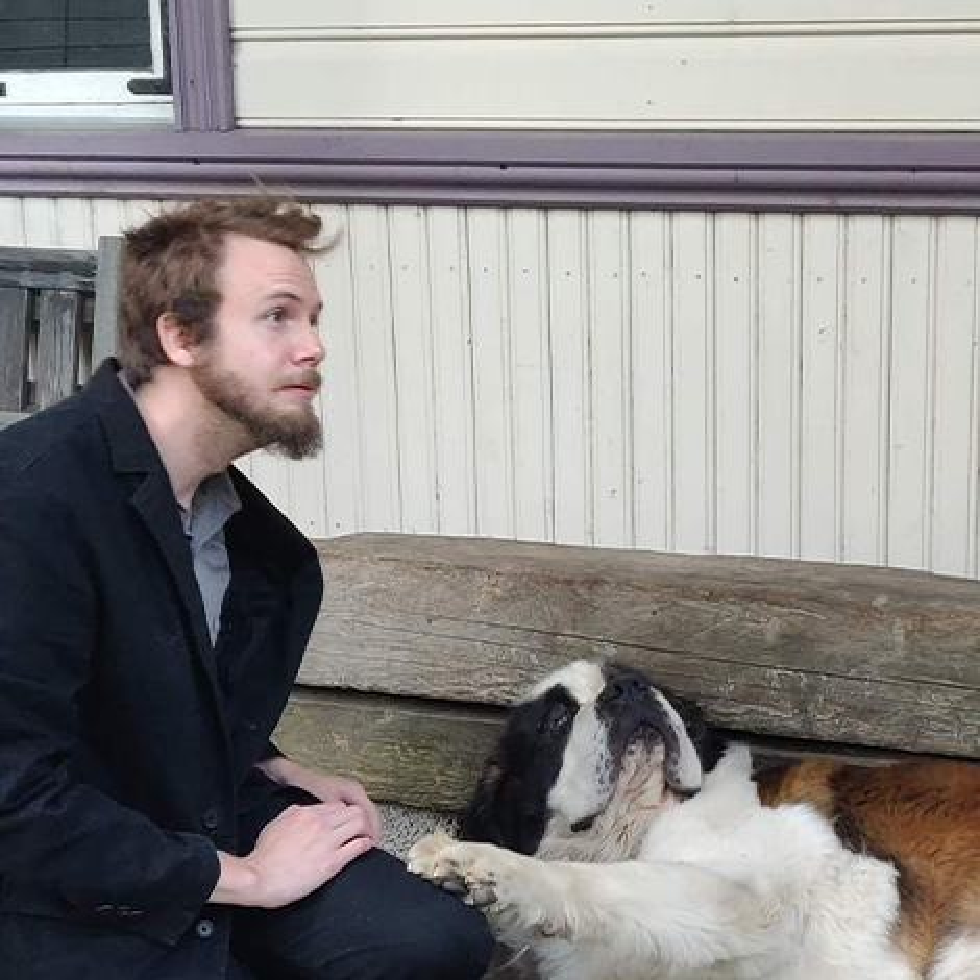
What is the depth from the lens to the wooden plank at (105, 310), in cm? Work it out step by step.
Edges: (106, 235), (97, 366)
True size parallel to the image plane ≈ 37.3 cm
Size in the image = sqrt((106 - 97)^2 + (366 - 235)^2) = 131 px
Focal length ≈ 1680 px
Depth = focal length * true size / size in the image = 1680 * 37.3 / 131 = 478.4 cm
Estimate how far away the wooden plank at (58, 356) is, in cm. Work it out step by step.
Edges: (59, 289), (53, 404)
True size parallel to the image plane ≈ 33.7 cm
Size in the image = sqrt((59 - 53)^2 + (404 - 289)^2) = 115 px
Depth = focal length * true size / size in the image = 1680 * 33.7 / 115 = 492.3 cm
